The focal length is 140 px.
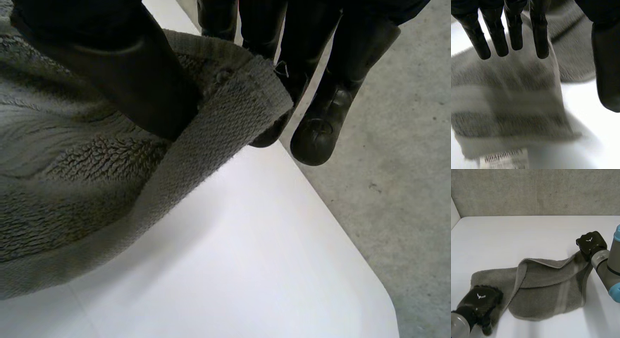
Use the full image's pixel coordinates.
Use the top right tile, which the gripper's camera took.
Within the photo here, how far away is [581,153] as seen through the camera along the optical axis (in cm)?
18.8

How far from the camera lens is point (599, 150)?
188 millimetres

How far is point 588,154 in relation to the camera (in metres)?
0.186

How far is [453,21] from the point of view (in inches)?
26.94

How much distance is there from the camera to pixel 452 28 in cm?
62.9

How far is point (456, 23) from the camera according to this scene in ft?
2.154

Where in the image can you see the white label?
[503, 159]
